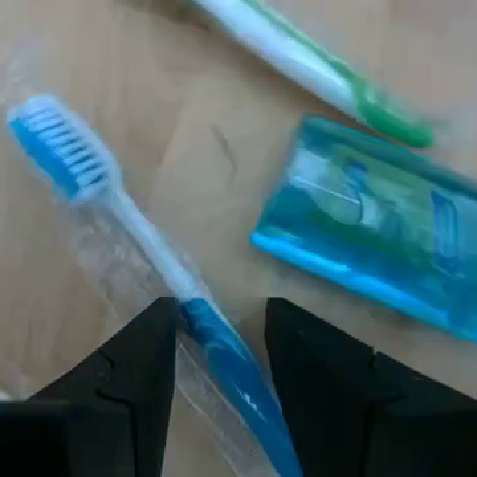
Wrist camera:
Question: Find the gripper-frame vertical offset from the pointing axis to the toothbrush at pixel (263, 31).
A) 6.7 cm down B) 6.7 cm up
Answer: B

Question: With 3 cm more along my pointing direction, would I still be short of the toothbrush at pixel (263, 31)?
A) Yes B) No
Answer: B

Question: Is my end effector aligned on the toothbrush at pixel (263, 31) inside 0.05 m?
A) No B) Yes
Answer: A

